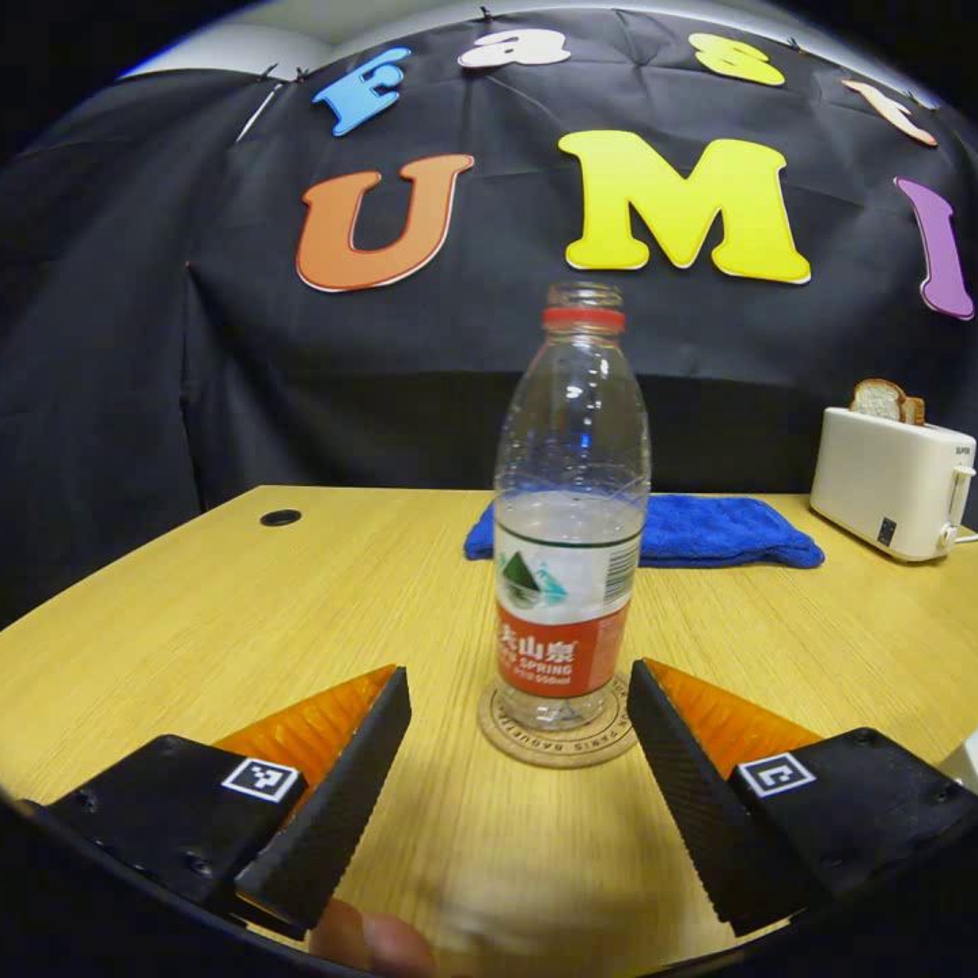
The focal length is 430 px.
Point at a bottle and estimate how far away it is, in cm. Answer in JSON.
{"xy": [572, 446], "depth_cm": 13.1}
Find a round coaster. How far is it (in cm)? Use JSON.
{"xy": [584, 745], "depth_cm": 15.9}
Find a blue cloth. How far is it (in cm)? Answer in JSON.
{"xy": [728, 531], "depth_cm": 36.1}
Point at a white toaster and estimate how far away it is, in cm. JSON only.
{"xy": [891, 480], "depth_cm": 30.9}
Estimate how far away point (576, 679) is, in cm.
15.3
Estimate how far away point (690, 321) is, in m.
0.45
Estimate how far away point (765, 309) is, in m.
0.42
